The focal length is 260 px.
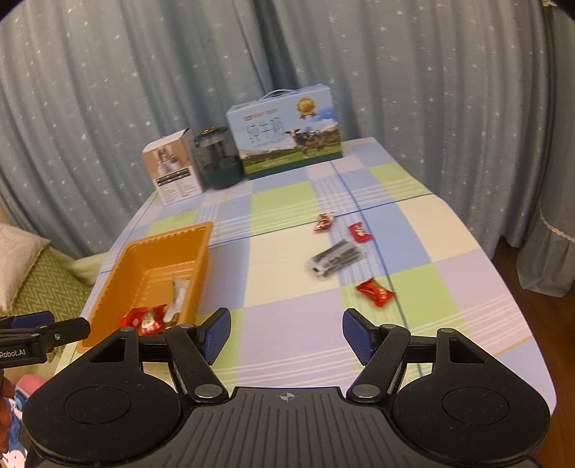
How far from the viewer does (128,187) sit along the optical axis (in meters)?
0.960

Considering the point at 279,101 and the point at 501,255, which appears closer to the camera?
the point at 279,101

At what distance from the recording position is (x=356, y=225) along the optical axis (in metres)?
0.449

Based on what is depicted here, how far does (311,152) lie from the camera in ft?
2.282

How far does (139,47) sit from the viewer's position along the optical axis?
0.613m

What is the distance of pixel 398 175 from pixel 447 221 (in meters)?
0.195

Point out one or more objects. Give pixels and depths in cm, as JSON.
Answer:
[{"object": "grey striped packet", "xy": [336, 259], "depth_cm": 39.8}, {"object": "red candy", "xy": [375, 292], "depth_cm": 34.1}]

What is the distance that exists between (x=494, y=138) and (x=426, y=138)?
33.9 cm

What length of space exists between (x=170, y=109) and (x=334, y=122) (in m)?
0.561

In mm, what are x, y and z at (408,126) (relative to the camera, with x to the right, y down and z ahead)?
(437, -443, 830)

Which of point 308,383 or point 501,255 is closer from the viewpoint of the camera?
point 308,383

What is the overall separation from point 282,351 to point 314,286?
112mm

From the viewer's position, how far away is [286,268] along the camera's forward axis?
0.440 meters

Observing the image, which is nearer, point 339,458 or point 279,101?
point 339,458

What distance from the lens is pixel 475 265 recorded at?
337mm

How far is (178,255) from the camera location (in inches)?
20.00

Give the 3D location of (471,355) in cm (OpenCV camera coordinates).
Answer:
(5.9, 3.4, 6.7)

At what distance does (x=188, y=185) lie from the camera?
0.731 m
